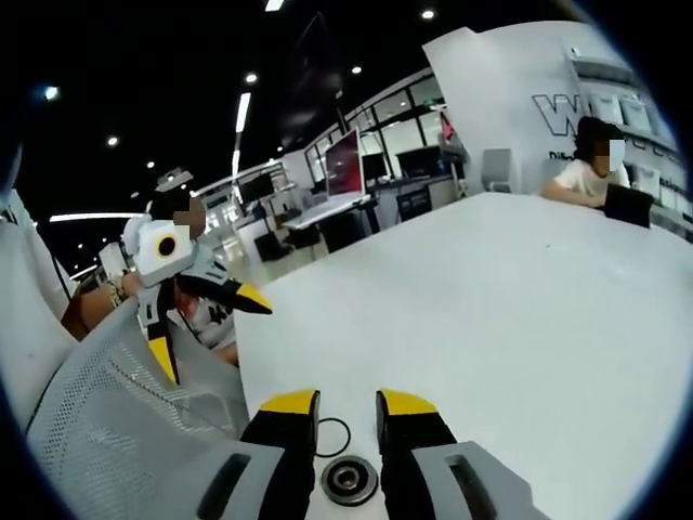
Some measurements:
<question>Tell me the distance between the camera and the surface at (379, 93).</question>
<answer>2933 mm</answer>
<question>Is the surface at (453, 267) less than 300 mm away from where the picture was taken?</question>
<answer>no</answer>
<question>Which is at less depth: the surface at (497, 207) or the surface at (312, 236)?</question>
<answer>the surface at (497, 207)</answer>
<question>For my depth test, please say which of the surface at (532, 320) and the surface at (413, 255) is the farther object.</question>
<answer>the surface at (413, 255)</answer>
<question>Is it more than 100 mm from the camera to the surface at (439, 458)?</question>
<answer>no</answer>
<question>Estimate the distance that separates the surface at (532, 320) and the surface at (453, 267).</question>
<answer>196 mm</answer>
